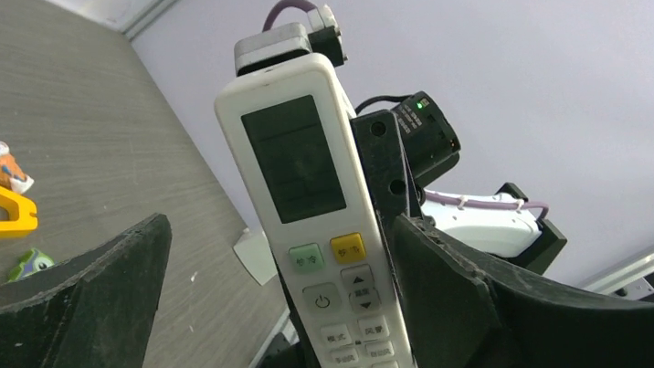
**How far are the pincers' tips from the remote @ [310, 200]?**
Right now, the remote @ [310, 200] is 3.3 centimeters from the gripper tips.

